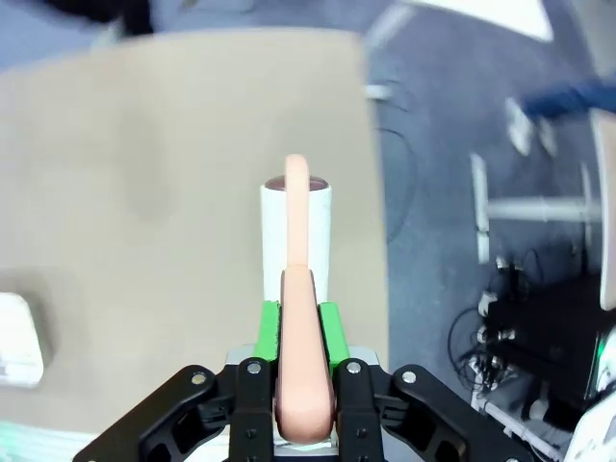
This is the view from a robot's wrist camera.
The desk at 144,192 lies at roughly 42.9cm from the camera.
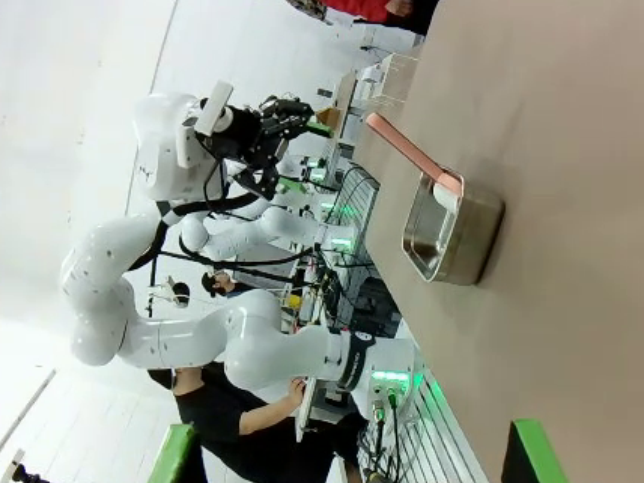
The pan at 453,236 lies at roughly 56.8cm from the camera.
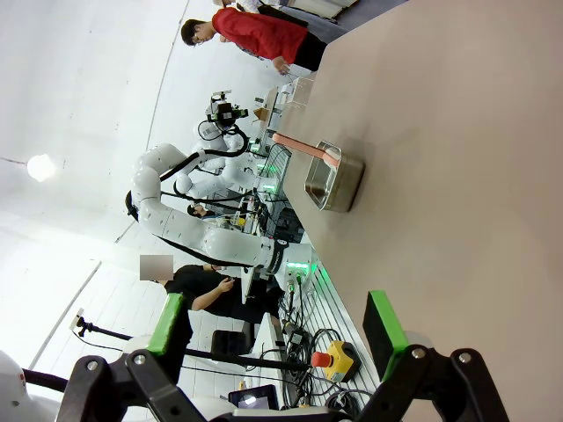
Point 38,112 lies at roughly 355.1cm from the camera.
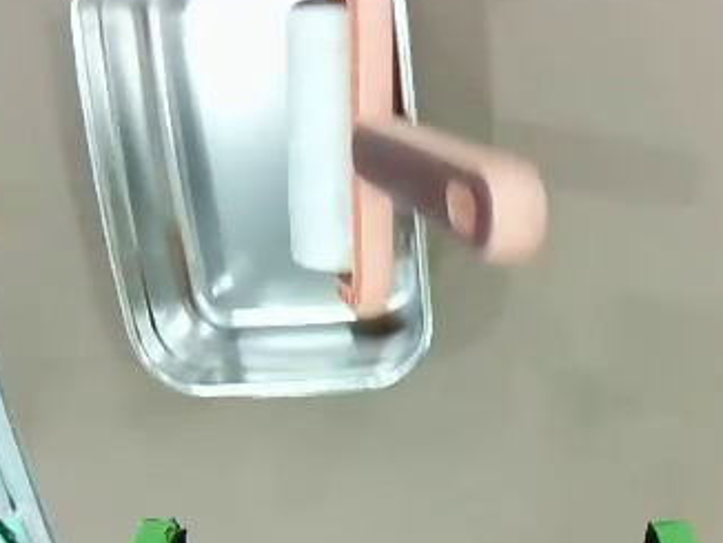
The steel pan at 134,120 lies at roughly 33.7cm from the camera.
